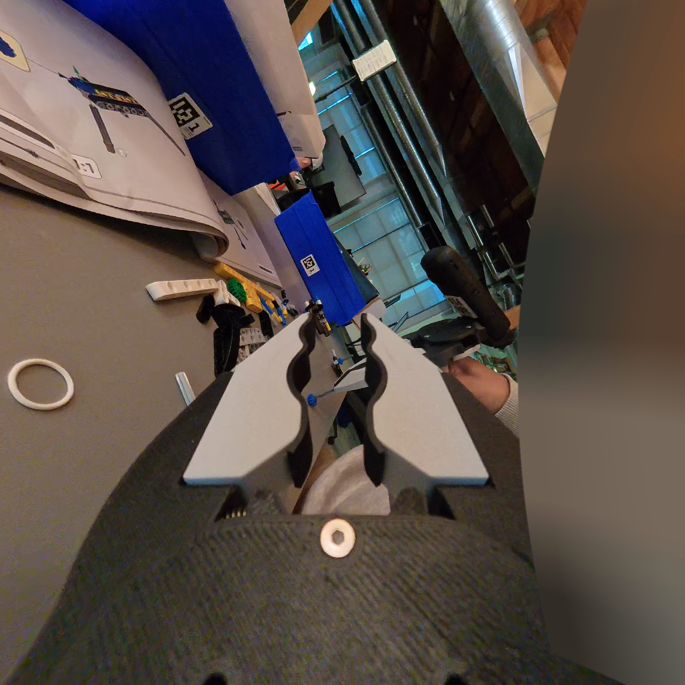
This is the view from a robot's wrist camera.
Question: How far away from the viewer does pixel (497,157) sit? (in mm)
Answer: roughly 3705 mm

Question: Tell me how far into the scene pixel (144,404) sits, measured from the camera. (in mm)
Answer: roughly 119 mm

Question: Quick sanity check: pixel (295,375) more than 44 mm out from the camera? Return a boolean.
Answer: true

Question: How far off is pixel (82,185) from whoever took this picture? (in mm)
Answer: roughly 131 mm

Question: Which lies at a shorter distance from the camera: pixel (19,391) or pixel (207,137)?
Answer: pixel (19,391)

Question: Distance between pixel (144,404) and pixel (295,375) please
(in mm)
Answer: roughly 72 mm

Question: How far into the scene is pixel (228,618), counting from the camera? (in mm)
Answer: roughly 41 mm

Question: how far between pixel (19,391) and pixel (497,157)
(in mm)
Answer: roughly 4820 mm

